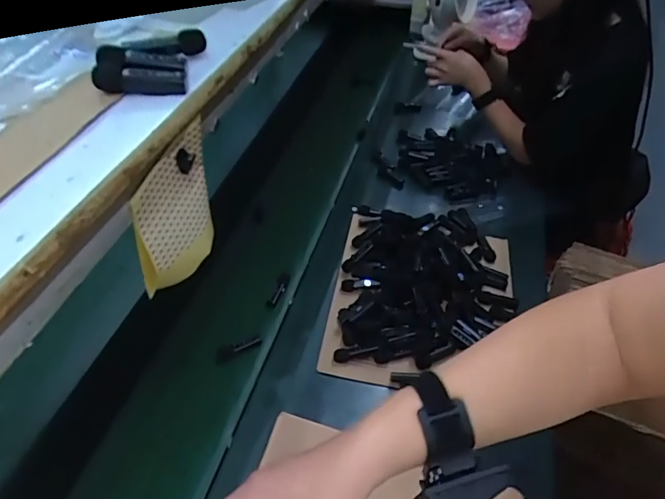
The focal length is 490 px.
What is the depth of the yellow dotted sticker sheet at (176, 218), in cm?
38.4
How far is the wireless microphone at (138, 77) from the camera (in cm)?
34.9
